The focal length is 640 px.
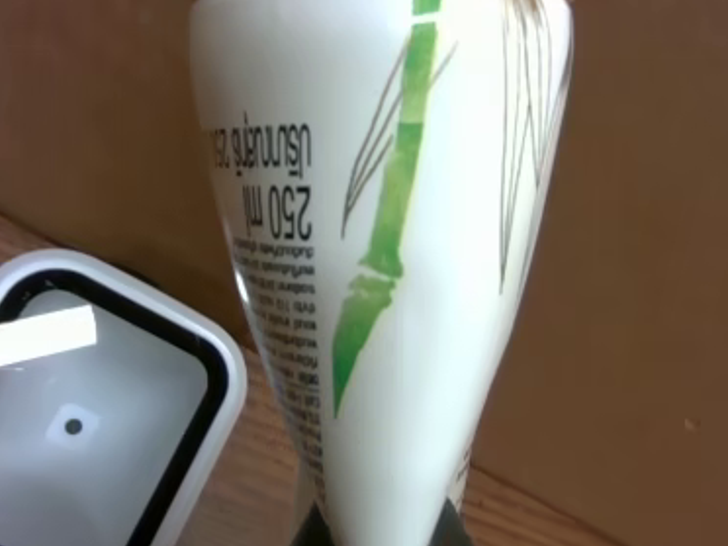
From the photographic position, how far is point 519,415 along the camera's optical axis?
1.053 ft

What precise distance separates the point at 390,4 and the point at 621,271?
0.205 meters

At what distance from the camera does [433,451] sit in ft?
0.239

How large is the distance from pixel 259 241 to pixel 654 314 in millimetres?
224

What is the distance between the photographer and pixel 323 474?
0.074 m

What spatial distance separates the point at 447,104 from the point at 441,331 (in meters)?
0.024

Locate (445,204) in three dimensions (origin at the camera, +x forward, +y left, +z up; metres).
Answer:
(0.067, -0.009, 0.007)

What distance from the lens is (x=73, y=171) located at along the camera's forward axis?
269mm

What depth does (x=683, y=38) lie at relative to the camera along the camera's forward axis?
0.179 m

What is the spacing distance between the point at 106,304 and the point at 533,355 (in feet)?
0.597

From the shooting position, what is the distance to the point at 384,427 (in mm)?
71

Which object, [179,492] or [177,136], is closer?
[179,492]

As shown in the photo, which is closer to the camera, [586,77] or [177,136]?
[586,77]

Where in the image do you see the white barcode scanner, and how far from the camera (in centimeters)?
[57,429], 19.0 centimeters

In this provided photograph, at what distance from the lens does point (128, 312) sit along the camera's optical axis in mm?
206

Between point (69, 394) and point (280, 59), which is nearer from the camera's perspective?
point (280, 59)

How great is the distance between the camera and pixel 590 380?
29.2 centimetres

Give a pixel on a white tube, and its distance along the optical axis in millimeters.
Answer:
[370, 243], 67 millimeters

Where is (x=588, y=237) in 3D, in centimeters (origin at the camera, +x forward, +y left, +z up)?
(23.6, -8.4, 1.3)
